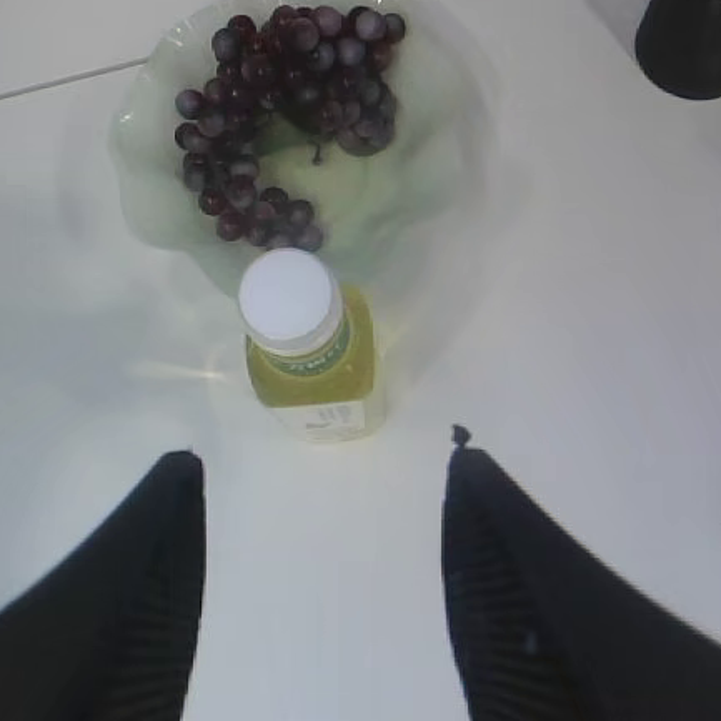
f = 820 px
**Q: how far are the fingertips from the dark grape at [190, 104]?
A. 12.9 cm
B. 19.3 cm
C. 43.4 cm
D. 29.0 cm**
C

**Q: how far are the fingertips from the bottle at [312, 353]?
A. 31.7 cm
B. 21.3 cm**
B

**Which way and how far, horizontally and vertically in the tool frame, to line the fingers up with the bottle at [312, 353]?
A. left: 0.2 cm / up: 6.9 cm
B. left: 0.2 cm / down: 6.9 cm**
B

